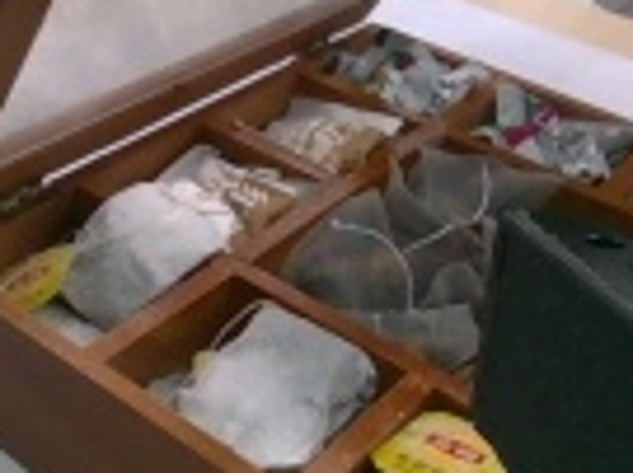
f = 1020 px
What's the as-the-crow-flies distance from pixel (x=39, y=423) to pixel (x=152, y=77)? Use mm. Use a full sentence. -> Pixel (x=39, y=423) and pixel (x=152, y=77) are 124 millimeters apart.
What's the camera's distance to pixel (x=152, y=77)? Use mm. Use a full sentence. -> Seen from the camera, pixel (x=152, y=77) lies at a depth of 335 millimeters.
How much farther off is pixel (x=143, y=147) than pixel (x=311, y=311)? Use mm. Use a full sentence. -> The distance from the camera to pixel (x=143, y=147) exceeds that to pixel (x=311, y=311) by 54 millimeters.
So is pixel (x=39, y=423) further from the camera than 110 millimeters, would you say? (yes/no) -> yes
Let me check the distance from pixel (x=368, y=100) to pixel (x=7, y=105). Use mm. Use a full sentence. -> A straight line from pixel (x=368, y=100) to pixel (x=7, y=105) would be 175 millimeters long.
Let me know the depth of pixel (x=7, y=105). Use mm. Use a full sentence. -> Pixel (x=7, y=105) has a depth from the camera of 260 millimeters.
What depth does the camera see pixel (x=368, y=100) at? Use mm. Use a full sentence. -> From the lens, pixel (x=368, y=100) is about 403 millimeters away.
